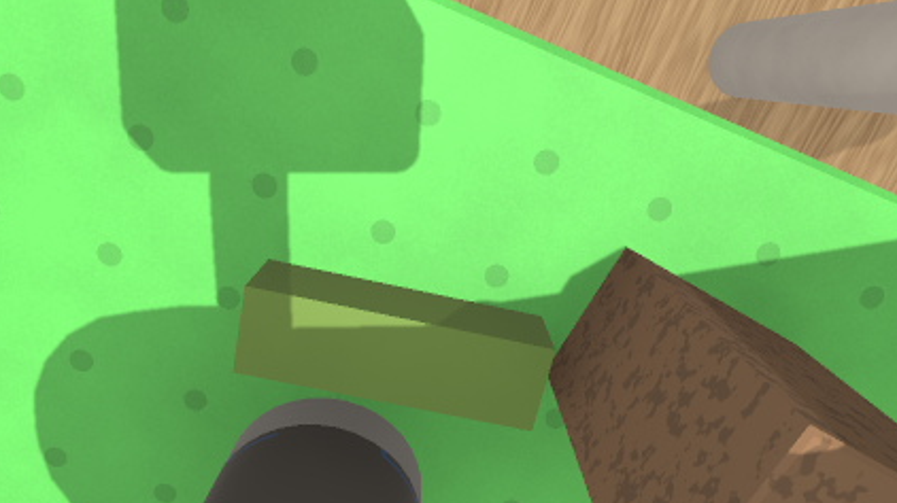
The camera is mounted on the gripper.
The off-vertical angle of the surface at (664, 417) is 0 degrees.
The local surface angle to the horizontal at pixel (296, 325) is 0 degrees.
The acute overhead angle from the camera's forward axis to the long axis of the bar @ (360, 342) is 75 degrees.
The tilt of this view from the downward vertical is 13 degrees.
